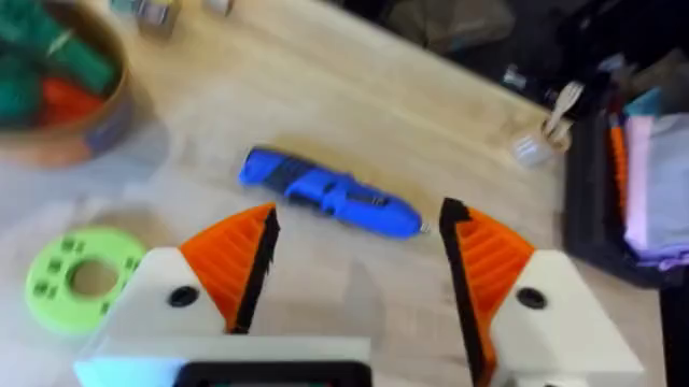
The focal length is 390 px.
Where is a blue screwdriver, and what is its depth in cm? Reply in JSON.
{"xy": [327, 194], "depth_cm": 41.2}
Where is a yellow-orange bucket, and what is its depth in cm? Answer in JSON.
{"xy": [74, 135], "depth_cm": 29.8}
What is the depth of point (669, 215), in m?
0.478
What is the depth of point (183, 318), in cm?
10.6
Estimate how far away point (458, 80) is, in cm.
59.9
